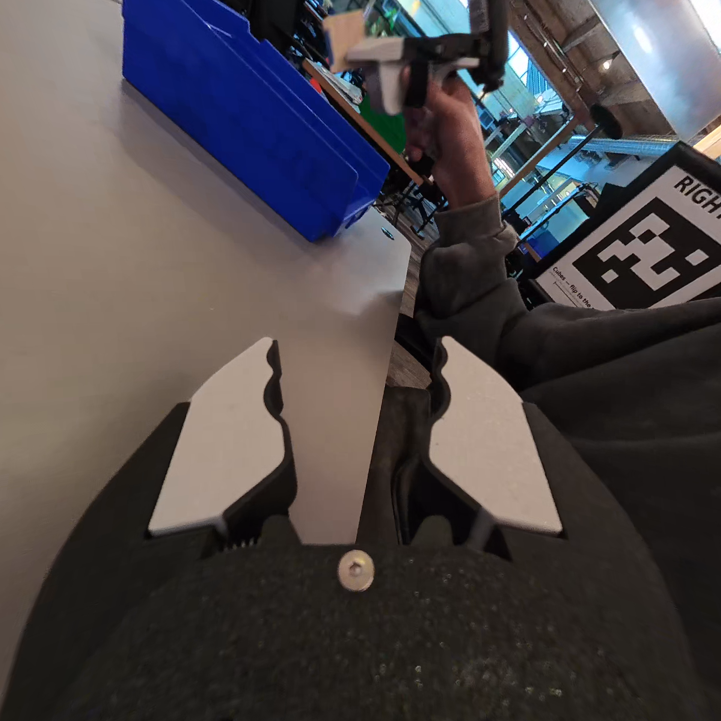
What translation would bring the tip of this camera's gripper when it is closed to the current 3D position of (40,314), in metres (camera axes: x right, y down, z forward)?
(-0.164, -0.014, 0.013)

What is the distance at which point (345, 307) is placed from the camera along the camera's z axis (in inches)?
13.83

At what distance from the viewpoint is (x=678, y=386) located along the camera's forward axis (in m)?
0.269

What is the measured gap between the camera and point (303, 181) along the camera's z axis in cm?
34.2

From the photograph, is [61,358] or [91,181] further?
[91,181]

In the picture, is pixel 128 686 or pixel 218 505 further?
pixel 218 505

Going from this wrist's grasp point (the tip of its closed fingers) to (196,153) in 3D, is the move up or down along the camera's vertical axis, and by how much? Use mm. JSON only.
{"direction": "up", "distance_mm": 223}

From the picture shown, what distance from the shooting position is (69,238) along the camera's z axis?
0.189 meters

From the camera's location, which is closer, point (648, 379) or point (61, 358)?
point (61, 358)

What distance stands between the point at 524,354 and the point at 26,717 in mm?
473

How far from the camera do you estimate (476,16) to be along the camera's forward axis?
32.1cm

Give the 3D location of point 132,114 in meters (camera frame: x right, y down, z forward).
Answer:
(-0.230, -0.248, 0.305)

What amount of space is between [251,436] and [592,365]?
410 millimetres

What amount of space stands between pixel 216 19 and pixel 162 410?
52.2cm

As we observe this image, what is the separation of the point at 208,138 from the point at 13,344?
1.045ft

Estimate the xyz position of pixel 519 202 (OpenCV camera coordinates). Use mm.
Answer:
(1704, -1696, 3241)

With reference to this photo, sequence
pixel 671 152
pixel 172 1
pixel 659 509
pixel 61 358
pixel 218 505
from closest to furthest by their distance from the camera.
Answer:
pixel 218 505, pixel 61 358, pixel 659 509, pixel 172 1, pixel 671 152

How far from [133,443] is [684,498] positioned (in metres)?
0.355

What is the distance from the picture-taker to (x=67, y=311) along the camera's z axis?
0.541ft

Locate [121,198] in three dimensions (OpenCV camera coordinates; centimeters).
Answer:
(-18.5, -12.5, 23.4)

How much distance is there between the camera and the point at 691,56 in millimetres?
2700

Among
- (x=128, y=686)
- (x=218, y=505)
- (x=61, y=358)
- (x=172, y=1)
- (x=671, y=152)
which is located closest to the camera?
(x=128, y=686)

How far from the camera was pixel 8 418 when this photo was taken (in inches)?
5.00

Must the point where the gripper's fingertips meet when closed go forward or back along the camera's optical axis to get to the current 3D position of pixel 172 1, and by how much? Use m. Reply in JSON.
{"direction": "forward", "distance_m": 0.133}

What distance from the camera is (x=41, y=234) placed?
180mm

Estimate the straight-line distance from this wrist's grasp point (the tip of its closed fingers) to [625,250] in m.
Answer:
0.666

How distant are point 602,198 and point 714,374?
2458 mm
